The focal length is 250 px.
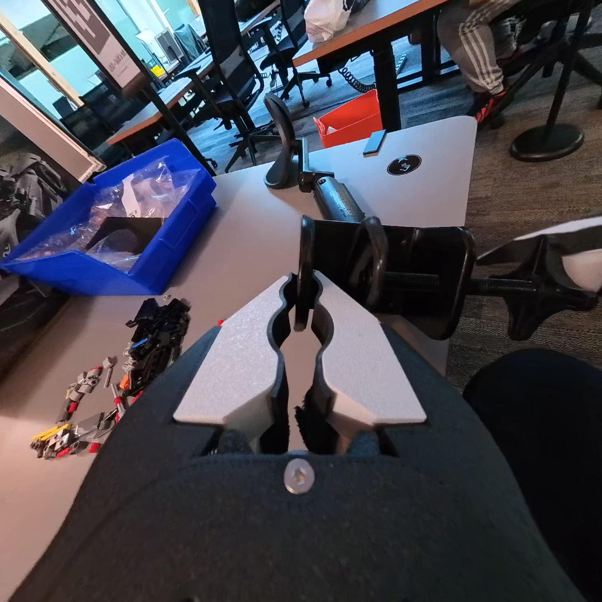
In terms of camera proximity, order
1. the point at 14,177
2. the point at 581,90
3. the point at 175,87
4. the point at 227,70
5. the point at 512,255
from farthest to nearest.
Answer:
the point at 175,87, the point at 227,70, the point at 581,90, the point at 14,177, the point at 512,255

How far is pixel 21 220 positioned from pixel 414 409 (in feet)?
2.040

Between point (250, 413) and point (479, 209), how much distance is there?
137.6cm

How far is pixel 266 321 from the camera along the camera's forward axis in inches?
3.78

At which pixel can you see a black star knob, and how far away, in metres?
(550, 303), 0.151 metres

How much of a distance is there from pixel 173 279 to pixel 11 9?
8360mm

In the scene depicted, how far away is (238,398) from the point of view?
0.068 m

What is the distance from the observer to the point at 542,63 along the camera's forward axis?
1.196m

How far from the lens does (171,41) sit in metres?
3.589

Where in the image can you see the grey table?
[254, 234]

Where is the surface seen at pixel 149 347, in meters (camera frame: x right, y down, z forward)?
(-0.167, 0.052, 0.280)

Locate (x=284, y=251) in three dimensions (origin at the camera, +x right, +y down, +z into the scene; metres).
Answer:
(-0.019, -0.056, 0.284)

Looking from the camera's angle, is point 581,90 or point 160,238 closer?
point 160,238

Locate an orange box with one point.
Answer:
(351, 124)

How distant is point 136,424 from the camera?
62 millimetres

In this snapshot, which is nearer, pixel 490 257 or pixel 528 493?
pixel 490 257

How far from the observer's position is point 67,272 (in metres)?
0.337

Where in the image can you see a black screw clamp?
[407, 260]

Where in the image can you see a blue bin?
(107, 234)

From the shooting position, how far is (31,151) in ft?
1.397

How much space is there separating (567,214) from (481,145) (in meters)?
0.615

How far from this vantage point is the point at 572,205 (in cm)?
94.6
